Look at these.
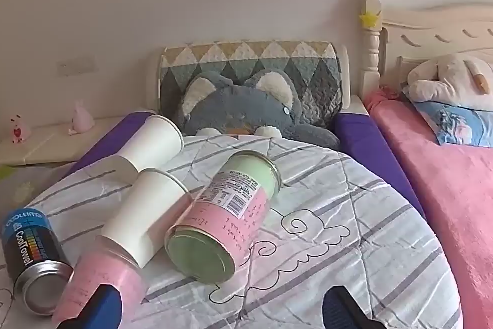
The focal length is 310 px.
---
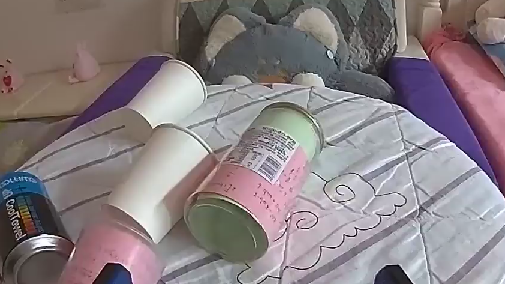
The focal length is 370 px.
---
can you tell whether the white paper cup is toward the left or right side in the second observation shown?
left
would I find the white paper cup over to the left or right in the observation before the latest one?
left
